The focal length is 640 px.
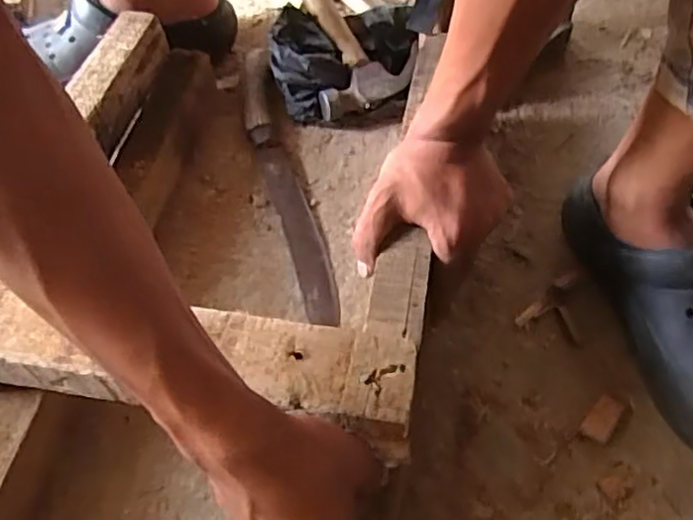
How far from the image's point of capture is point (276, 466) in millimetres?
317

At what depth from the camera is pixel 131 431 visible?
0.521 metres

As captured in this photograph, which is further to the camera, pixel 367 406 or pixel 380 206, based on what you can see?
pixel 380 206

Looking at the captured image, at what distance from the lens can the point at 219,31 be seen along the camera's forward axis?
75.2 cm

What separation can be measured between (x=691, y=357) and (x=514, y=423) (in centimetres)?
14.1

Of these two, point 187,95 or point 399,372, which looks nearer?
point 399,372

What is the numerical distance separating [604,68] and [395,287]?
0.440 meters

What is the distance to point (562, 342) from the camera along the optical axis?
0.535 m

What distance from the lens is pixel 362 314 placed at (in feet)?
1.856

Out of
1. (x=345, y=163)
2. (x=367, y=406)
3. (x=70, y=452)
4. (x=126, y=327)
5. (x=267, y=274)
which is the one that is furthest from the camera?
(x=345, y=163)

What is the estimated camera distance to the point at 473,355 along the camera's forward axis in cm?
53.1

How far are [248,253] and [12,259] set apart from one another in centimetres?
33.8

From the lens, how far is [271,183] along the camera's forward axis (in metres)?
0.638

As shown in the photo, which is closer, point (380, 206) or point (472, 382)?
point (380, 206)

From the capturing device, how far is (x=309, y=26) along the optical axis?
27.67 inches

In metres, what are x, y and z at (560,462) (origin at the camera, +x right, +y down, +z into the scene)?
(0.164, 0.156, 0.481)

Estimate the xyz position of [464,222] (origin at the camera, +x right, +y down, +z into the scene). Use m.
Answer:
(0.082, -0.026, 0.438)

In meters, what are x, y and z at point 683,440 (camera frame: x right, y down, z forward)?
(0.260, 0.139, 0.478)

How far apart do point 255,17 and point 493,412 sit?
56.9 cm

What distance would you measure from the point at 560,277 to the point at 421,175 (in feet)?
0.669

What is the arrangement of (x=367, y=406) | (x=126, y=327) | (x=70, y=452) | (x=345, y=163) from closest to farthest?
(x=126, y=327) → (x=367, y=406) → (x=70, y=452) → (x=345, y=163)

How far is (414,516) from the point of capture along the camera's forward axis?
0.471 m

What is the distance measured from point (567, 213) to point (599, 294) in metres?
0.084
